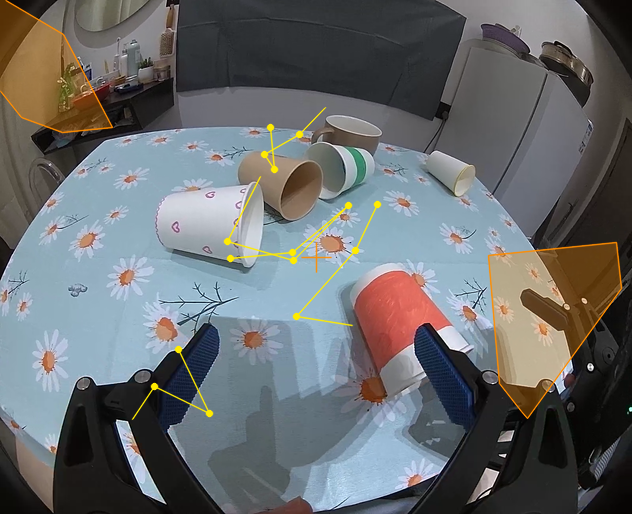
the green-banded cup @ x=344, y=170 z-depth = 28 cm.
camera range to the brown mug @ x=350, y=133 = 34 cm.
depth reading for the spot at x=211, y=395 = 14 cm.
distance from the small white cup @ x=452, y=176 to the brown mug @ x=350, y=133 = 22 cm.
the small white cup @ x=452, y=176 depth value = 39 cm.
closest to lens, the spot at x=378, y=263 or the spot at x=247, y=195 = The spot at x=247, y=195.
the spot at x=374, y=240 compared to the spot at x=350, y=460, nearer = The spot at x=350, y=460.
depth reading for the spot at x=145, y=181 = 29 cm.
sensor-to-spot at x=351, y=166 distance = 28 cm.
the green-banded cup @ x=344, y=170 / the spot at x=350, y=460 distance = 29 cm.
